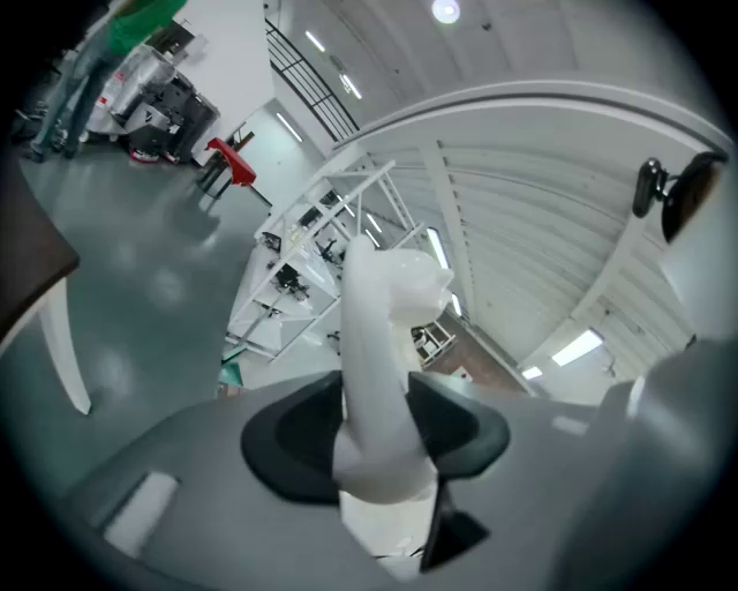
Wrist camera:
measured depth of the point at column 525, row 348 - 2.912 meters
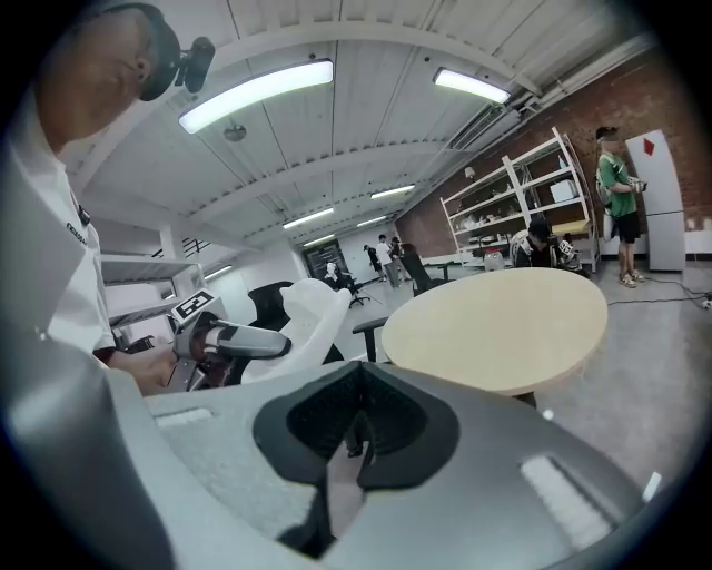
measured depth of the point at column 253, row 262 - 4.405 meters
